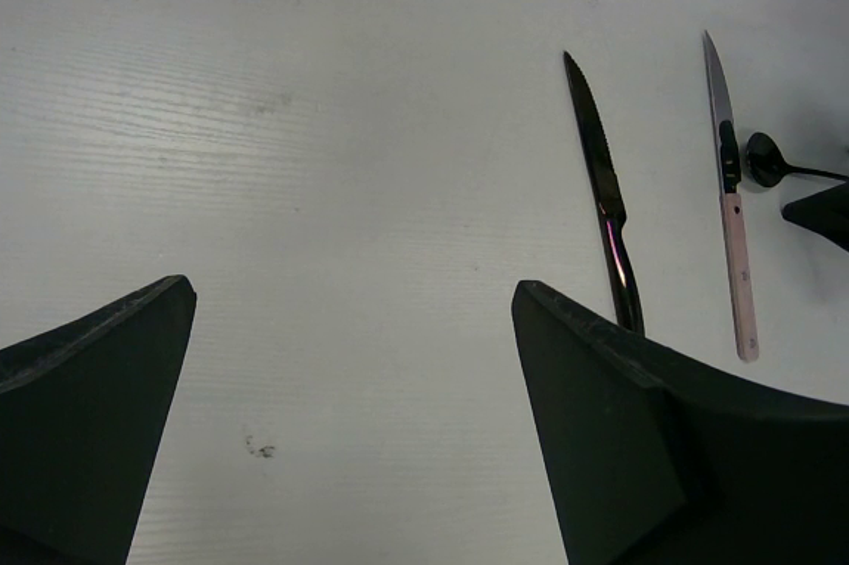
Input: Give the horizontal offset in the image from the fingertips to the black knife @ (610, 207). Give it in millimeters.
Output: From here, 158 mm to the right.
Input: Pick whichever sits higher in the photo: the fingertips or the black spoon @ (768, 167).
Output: The black spoon @ (768, 167) is higher in the photo.
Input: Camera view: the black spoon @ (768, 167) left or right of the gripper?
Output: Right, that's it.
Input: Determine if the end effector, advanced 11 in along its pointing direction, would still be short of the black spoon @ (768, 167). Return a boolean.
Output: False
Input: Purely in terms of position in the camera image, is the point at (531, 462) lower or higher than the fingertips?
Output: In the camera image, the point at (531, 462) appears lower than the fingertips.
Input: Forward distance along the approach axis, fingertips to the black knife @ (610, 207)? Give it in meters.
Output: It's 0.164 m.
